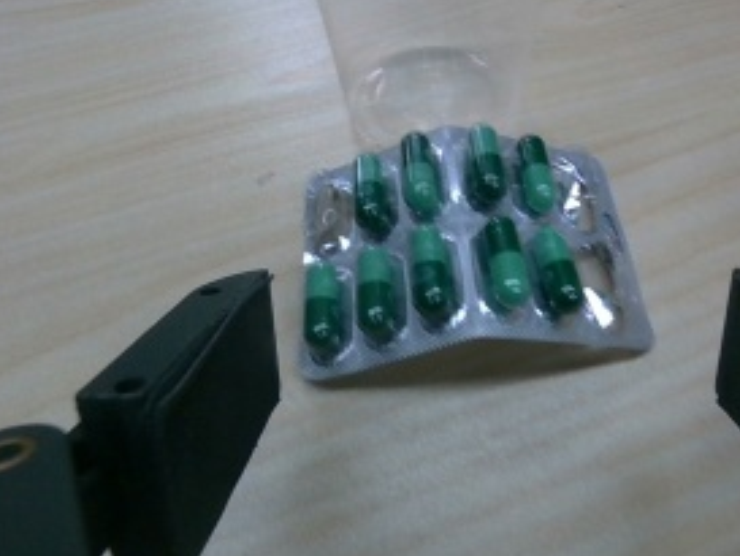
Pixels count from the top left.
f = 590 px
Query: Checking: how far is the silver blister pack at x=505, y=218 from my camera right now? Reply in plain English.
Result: Relative to the camera, the silver blister pack at x=505, y=218 sits at a depth of 12.4cm.
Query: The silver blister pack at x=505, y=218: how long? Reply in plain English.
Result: Measured along its longest side, the silver blister pack at x=505, y=218 is about 7.7cm.
